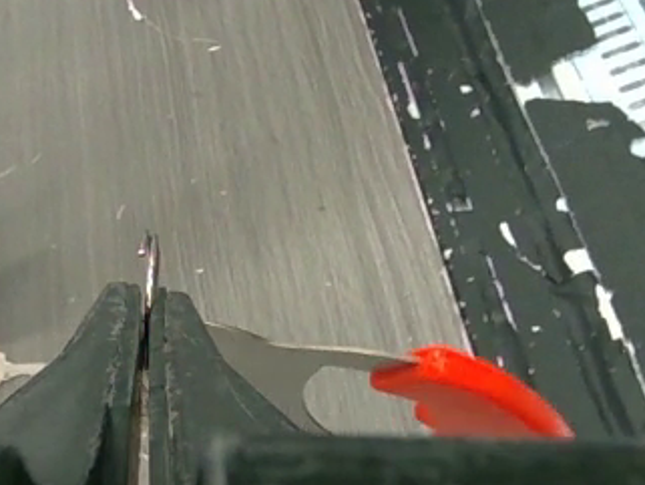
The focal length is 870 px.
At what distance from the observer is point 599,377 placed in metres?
0.393

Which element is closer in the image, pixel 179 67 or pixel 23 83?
pixel 179 67

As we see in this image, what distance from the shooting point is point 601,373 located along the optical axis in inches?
15.48

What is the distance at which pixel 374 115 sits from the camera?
492 millimetres

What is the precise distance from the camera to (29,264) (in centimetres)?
53.8

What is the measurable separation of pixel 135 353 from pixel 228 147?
1.368 feet

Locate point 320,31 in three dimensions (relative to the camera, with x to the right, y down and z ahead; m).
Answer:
(-0.002, -0.129, 0.533)

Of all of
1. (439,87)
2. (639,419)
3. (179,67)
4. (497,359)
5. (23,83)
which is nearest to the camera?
(639,419)

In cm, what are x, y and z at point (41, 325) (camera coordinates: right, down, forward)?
(-17.1, 5.1, 51.2)

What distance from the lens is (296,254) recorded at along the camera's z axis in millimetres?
471

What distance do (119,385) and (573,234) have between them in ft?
1.153

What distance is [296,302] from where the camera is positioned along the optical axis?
458 millimetres

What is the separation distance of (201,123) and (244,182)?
58 millimetres

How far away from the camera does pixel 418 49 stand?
501mm

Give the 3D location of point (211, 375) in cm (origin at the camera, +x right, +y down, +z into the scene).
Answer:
(-1.3, 1.5, 10.2)

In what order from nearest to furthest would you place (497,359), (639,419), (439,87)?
(639,419)
(497,359)
(439,87)

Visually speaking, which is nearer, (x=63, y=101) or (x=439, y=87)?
(x=439, y=87)

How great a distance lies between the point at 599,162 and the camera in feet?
1.417

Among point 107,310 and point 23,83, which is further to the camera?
point 23,83

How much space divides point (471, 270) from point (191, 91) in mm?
222

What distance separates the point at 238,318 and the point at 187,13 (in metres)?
0.236

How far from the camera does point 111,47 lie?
59.9cm

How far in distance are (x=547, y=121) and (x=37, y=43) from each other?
1.264 feet
